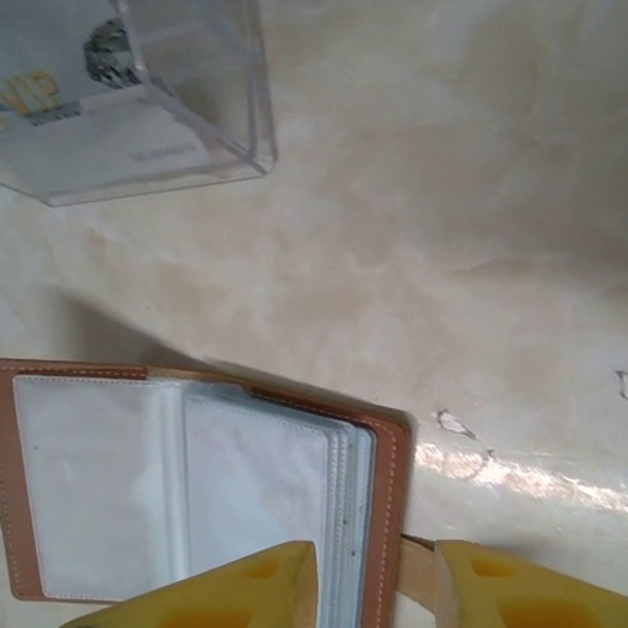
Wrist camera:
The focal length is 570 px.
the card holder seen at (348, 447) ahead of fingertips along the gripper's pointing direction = 7.7 cm
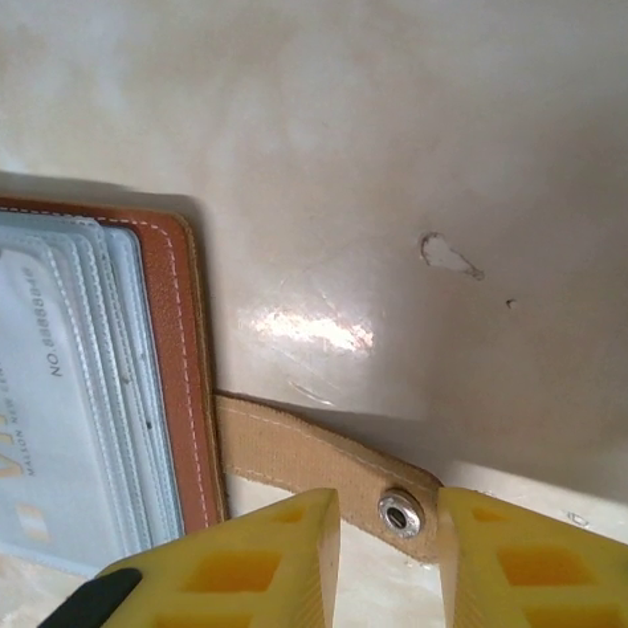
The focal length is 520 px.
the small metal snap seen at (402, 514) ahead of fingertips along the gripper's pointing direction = 1.3 cm
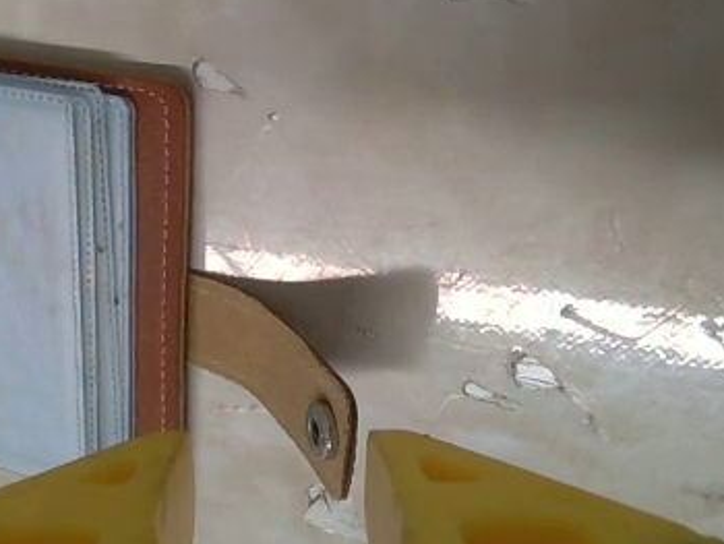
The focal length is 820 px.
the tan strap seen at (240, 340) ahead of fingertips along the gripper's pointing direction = 6.7 cm
